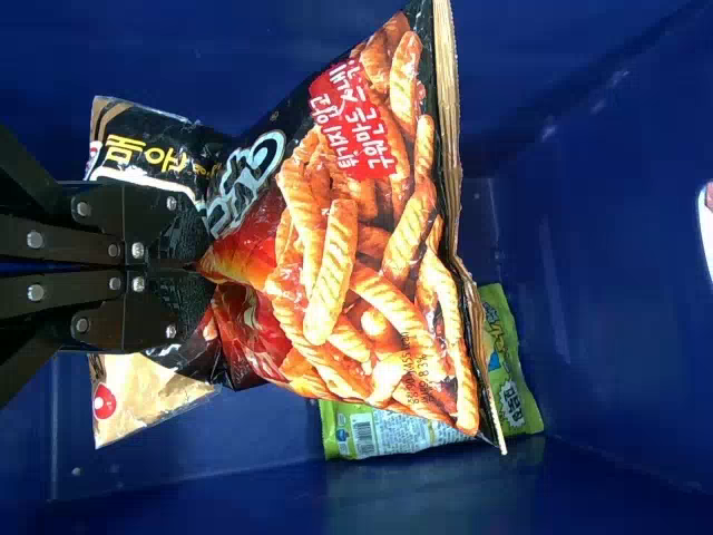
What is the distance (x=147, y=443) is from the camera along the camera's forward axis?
0.878 ft

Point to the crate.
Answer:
[624,279]

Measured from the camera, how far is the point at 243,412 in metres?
0.277

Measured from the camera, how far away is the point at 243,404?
0.278 metres

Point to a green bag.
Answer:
(508,368)
